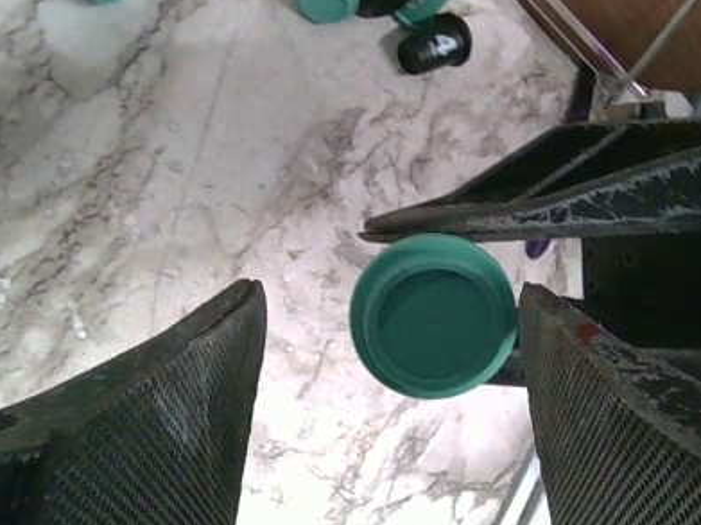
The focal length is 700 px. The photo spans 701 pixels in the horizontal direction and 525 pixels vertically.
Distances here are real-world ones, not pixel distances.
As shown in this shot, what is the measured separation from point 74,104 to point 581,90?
37.5cm

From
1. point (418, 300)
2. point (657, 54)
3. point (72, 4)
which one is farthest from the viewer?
point (657, 54)

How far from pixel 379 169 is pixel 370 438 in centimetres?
15.4

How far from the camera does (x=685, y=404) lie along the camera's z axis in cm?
8.1

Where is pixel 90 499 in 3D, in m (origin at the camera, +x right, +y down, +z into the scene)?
(-0.025, 0.023, 0.072)

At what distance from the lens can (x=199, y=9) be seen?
383 millimetres

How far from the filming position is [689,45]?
1.561ft

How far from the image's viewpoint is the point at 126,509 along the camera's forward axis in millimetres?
81

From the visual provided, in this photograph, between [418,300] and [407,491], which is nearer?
[418,300]

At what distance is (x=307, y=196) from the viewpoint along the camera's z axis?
38.9 cm

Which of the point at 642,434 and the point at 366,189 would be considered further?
the point at 366,189

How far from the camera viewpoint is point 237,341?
0.126 meters

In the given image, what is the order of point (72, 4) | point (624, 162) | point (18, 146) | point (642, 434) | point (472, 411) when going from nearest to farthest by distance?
point (642, 434) < point (624, 162) < point (18, 146) < point (72, 4) < point (472, 411)

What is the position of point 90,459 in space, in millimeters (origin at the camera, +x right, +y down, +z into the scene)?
(-26, 19, 73)

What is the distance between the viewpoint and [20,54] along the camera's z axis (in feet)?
1.081

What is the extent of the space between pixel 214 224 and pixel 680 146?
0.765 ft

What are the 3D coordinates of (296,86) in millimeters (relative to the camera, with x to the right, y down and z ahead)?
(-31, -102, 403)

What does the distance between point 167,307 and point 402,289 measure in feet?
0.688

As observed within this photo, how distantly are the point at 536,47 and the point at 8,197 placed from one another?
38.7 centimetres

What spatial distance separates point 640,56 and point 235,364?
18.66 inches

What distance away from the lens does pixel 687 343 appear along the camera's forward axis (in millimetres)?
165

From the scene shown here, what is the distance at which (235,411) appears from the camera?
0.126 m

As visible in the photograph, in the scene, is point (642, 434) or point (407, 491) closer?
point (642, 434)
